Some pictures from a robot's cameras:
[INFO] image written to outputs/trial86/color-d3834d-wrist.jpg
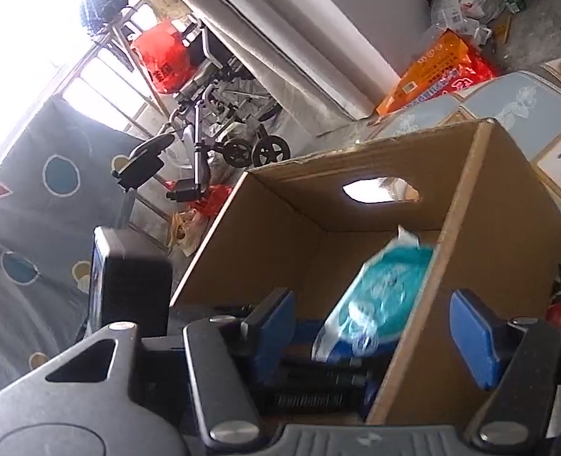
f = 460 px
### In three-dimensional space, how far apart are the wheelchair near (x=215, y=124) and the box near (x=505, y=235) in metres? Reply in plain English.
Estimated: 1.76 m.

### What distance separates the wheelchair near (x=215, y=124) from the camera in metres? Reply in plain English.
Approximately 1.89 m.

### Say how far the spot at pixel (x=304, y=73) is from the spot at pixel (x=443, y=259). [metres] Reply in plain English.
They're about 1.54 m apart.

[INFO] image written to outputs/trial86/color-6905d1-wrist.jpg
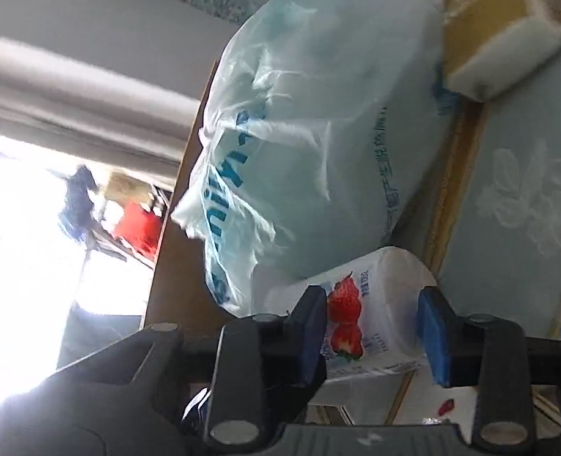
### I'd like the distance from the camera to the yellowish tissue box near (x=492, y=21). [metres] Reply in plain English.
Around 0.17 m.

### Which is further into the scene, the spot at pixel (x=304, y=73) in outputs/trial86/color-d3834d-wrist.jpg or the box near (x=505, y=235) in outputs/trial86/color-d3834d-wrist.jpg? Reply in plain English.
The spot at pixel (x=304, y=73) in outputs/trial86/color-d3834d-wrist.jpg is more distant.

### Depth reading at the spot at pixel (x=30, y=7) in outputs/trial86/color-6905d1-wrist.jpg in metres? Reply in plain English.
That's 1.64 m.

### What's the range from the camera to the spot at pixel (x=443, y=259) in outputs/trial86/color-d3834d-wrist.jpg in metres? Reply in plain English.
Depth: 0.22 m.

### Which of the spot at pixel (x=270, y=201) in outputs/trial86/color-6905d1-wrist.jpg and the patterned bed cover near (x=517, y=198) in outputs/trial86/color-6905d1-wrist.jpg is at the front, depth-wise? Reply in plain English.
The patterned bed cover near (x=517, y=198) in outputs/trial86/color-6905d1-wrist.jpg, it seems.

